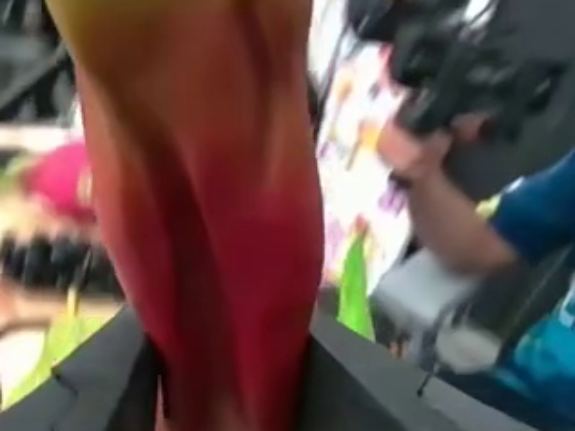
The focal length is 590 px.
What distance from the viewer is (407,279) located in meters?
0.880

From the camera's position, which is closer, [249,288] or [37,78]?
[249,288]

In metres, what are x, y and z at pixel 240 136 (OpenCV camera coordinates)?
(-0.006, -0.010, 0.073)

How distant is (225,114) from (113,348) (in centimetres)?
3.6

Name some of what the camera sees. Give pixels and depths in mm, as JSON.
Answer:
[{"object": "red-yellow mango", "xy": [200, 205], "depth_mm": 75}]

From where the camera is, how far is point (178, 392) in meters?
0.087

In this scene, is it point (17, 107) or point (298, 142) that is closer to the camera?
point (298, 142)

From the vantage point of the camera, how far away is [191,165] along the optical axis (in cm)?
7.3

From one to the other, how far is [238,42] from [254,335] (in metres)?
0.040

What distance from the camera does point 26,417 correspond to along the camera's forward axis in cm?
5.9

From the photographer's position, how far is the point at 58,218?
0.621 m

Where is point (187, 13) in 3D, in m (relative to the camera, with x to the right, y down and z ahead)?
(-0.011, -0.023, 0.065)

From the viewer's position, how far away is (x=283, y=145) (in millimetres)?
77

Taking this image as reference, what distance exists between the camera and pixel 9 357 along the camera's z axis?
41.1cm

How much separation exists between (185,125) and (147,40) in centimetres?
1.1

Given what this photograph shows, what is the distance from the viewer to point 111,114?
0.069m

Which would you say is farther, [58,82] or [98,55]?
[58,82]
